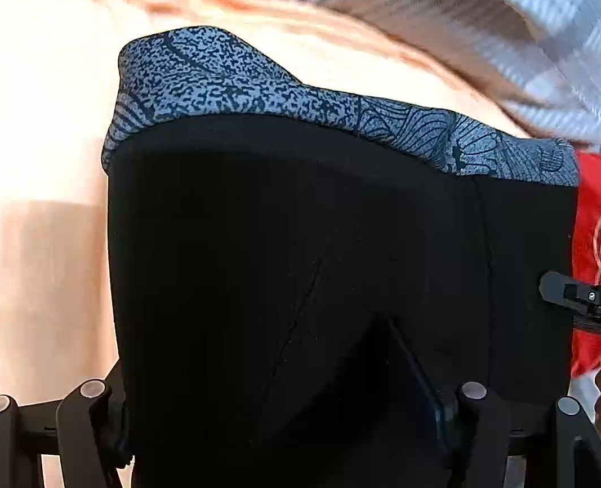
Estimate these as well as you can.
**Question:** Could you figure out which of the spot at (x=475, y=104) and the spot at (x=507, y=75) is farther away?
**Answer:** The spot at (x=475, y=104) is further away.

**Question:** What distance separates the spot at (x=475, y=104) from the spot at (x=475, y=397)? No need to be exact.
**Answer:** About 0.41m, straight-line.

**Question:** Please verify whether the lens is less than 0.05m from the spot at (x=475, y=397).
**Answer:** no

